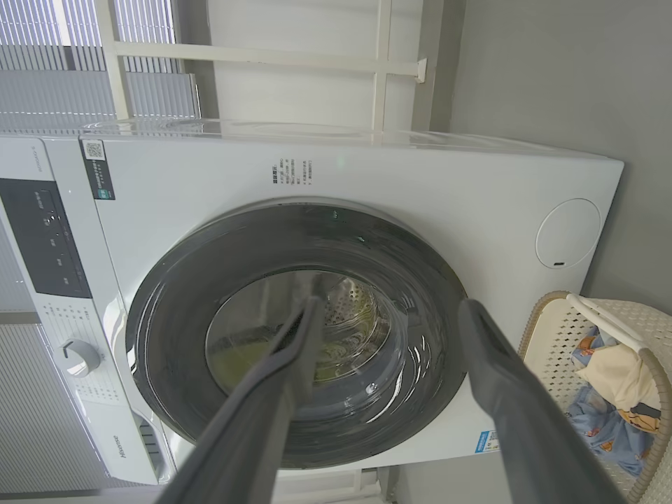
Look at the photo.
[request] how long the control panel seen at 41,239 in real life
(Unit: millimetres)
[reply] Looks like 142 mm.
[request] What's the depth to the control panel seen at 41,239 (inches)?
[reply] That's 15.1 in.
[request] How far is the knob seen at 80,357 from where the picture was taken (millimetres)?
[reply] I'd say 452 mm.
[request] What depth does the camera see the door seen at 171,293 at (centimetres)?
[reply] Roughly 39.0 cm.
